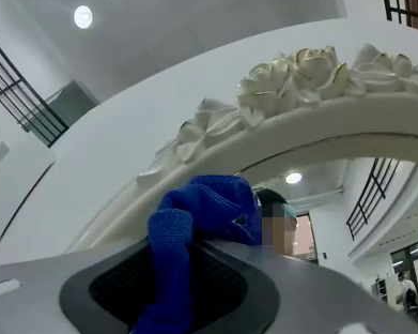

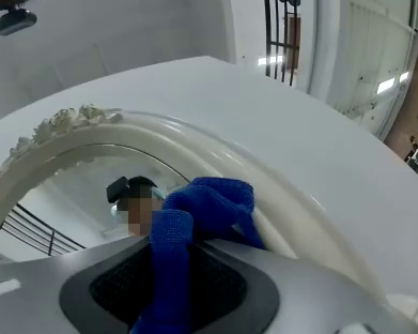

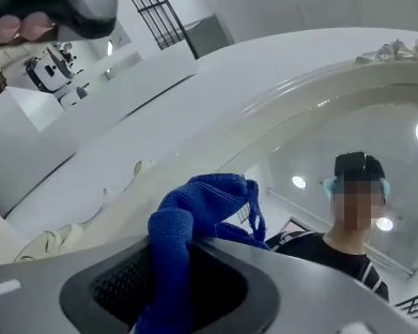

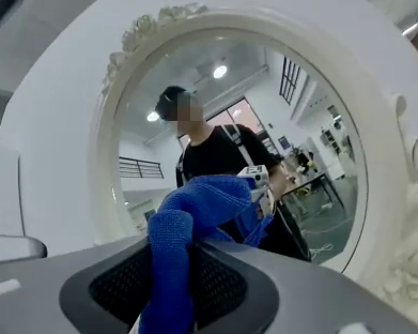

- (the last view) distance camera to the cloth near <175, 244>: 0.09 meters
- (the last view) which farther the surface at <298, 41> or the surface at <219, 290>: the surface at <298, 41>
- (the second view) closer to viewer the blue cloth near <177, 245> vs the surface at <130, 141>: the blue cloth near <177, 245>
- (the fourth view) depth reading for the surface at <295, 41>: 0.21 meters
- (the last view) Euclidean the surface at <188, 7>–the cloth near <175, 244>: 0.40 meters
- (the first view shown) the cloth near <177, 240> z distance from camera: 0.09 meters
